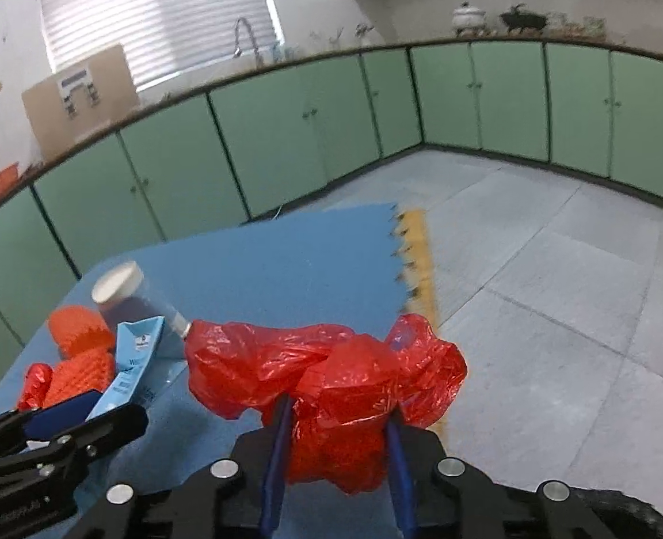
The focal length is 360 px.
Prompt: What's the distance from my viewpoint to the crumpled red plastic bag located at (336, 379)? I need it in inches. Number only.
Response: 4.5

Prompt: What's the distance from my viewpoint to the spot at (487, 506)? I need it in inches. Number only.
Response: 2.3

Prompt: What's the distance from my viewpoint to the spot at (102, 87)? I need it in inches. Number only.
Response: 49.4

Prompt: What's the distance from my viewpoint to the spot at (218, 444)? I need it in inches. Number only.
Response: 7.4

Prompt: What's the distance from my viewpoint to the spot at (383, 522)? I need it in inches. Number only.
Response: 5.1

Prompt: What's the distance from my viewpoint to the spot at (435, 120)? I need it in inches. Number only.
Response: 84.6

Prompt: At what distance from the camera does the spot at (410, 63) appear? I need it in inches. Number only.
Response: 79.9

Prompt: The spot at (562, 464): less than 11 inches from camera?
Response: No.

